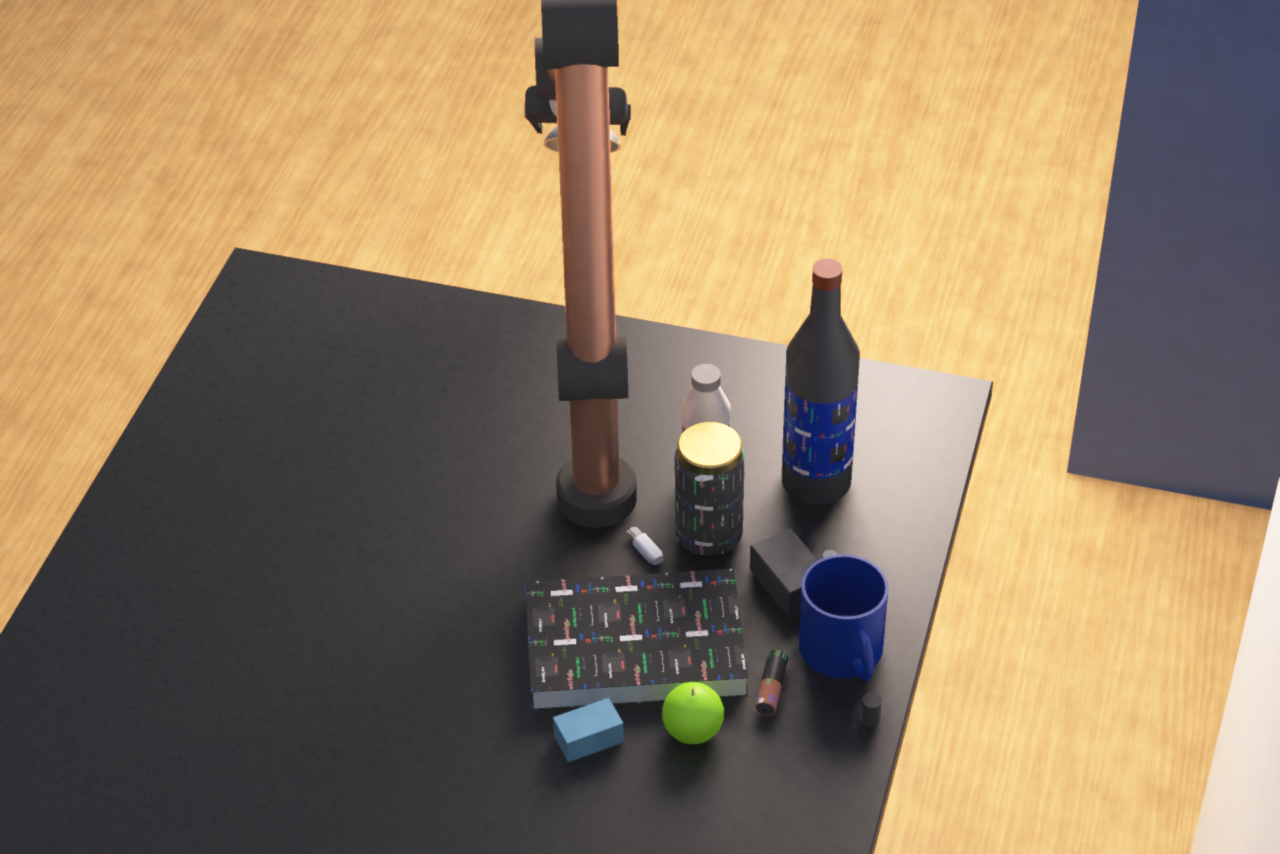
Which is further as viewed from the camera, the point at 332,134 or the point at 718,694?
the point at 332,134

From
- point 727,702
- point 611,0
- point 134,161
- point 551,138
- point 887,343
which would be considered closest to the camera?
point 611,0

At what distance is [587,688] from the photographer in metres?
2.457

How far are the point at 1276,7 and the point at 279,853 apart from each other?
170.7cm

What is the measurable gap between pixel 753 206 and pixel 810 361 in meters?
1.815

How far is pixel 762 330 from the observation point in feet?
13.441

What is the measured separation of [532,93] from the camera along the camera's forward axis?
2753mm

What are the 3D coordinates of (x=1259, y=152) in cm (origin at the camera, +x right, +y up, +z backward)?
(83.2, 36.8, -334.9)

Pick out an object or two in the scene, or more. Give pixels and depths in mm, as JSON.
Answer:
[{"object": "cap", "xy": [871, 709], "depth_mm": 2434}, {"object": "block", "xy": [588, 729], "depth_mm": 2419}]

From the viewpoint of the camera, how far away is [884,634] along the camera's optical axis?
2504 millimetres

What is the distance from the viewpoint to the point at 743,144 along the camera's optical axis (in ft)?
14.602

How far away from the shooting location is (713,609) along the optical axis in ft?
8.296

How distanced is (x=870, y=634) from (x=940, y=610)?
121.2cm

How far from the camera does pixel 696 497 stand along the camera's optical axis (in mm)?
2555

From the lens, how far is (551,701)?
246.9cm

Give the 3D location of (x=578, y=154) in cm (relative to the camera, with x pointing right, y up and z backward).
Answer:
(-5.9, 26.1, -238.7)

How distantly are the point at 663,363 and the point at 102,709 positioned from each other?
2.463 ft

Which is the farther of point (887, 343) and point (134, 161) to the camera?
point (134, 161)
